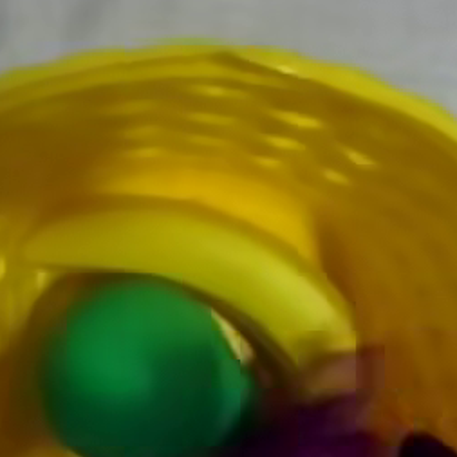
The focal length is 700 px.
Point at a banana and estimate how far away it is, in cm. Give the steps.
Pixel: (143, 235)
Edges: (63, 213), (352, 327)
Apparent size = √((352 - 63)² + (327 - 213)²) = 311 px
Physical size ≈ 11.9 cm
Distance = focal length × physical size / apparent size = 700 × 11.9 / 311 = 26.8 cm
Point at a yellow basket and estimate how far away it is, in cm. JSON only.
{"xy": [251, 132], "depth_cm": 22.6}
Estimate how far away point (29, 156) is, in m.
0.23
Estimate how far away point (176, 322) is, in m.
0.26
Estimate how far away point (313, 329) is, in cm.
25.9
